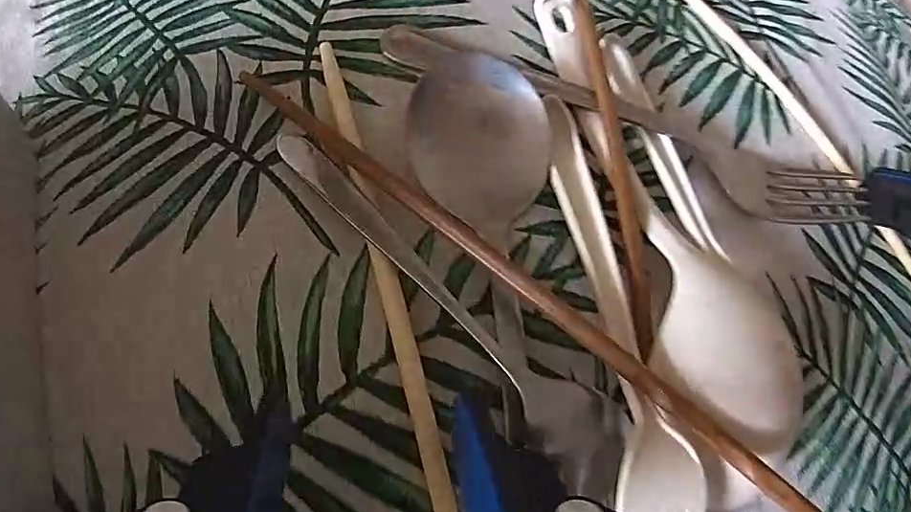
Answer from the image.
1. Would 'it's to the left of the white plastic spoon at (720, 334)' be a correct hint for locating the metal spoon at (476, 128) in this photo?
Yes
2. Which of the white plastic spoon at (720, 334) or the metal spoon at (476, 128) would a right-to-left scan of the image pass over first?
The white plastic spoon
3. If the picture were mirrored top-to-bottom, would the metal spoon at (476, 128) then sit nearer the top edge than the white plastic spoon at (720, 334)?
No
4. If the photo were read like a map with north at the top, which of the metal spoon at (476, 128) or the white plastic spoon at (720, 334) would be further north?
The metal spoon
